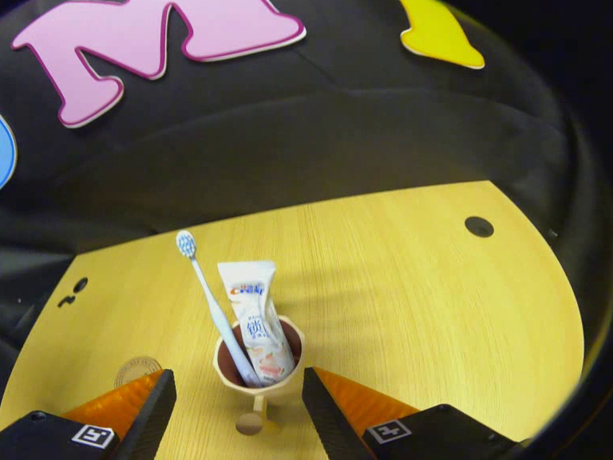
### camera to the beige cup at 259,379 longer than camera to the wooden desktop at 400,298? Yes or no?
no

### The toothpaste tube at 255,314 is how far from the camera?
It's roughly 0.171 m from the lens.

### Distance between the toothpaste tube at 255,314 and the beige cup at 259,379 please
Straight line: 0.063 m.

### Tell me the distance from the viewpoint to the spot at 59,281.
Close to 0.509 m.

